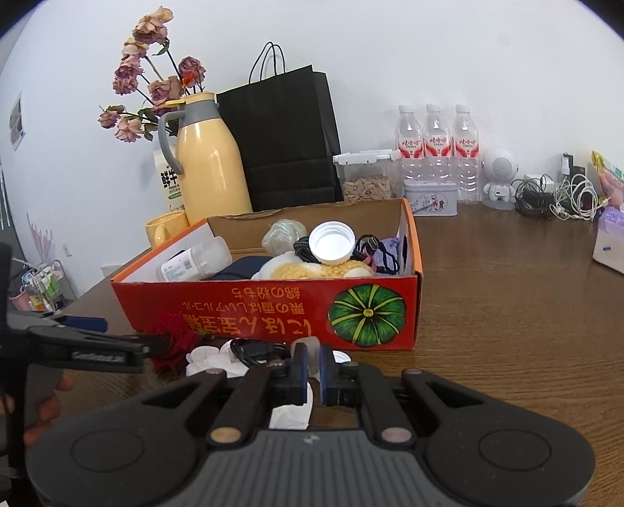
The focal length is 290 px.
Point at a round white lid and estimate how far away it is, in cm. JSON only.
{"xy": [332, 240], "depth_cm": 26.0}
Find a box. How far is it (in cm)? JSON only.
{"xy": [280, 310], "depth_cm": 22.8}
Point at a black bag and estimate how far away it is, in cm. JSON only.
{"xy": [280, 120], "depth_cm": 53.3}
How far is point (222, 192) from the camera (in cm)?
51.6
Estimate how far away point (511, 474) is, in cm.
3.6
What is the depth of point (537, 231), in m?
0.391
